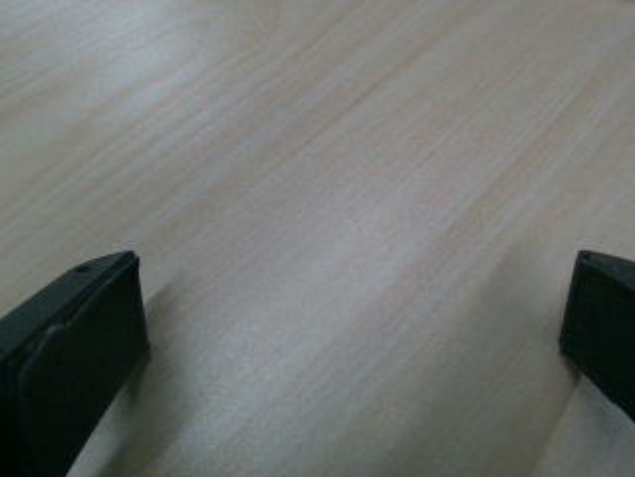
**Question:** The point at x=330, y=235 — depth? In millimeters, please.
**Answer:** 109

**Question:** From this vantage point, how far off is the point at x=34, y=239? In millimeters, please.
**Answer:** 108

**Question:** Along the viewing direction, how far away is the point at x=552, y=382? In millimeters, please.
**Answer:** 97

